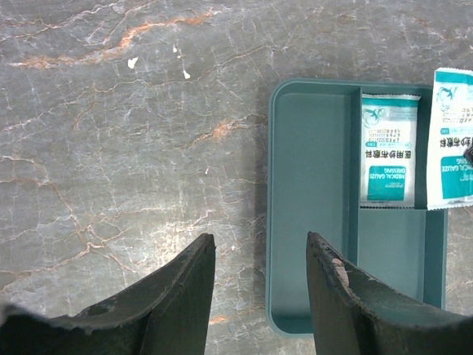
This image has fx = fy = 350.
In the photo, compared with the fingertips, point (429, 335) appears lower.
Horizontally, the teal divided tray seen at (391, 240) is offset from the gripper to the right.
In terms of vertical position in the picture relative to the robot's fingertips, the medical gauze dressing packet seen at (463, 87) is further up.
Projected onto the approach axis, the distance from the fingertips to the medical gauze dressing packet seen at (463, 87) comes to 13.9 centimeters.
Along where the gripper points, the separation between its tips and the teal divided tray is 9.6 centimeters.
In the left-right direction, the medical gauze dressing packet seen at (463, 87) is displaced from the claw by 14.7 centimeters right.
